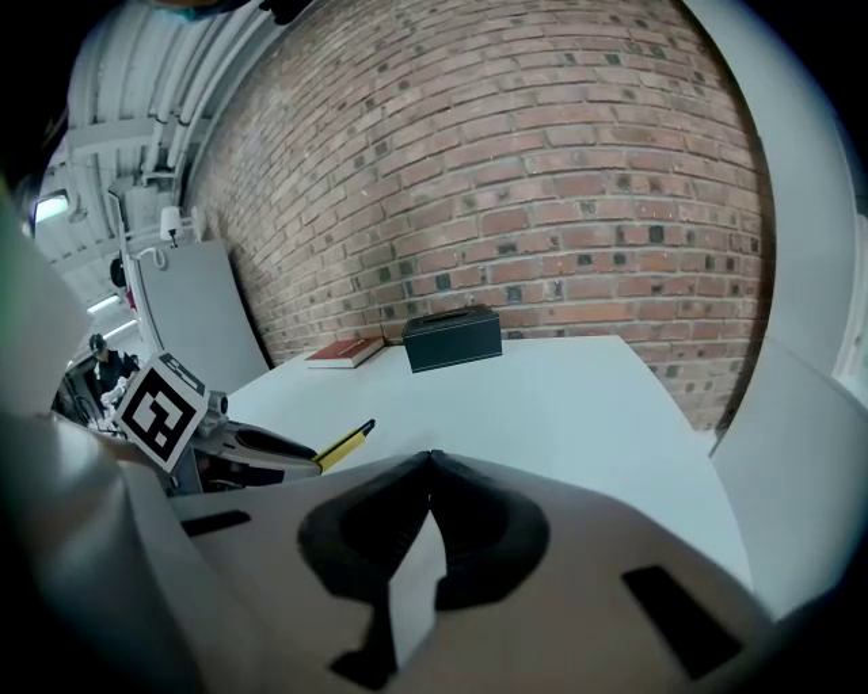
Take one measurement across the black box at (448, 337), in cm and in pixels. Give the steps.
Actual size ≈ 19.3 cm
Opposite edges: (406, 347), (499, 327)
Apparent size = sqrt((499 - 406)^2 + (347 - 327)^2) = 95 px
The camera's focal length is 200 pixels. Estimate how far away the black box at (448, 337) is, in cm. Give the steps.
Depth = focal length * actual size / apparent size = 200 * 19.3 / 95 = 40.6 cm
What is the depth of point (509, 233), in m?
0.412
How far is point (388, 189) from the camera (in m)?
0.455
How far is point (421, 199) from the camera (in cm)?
44.4
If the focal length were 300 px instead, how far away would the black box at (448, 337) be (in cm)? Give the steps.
Depth = focal length * actual size / apparent size = 300 * 19.3 / 95 = 60.9 cm
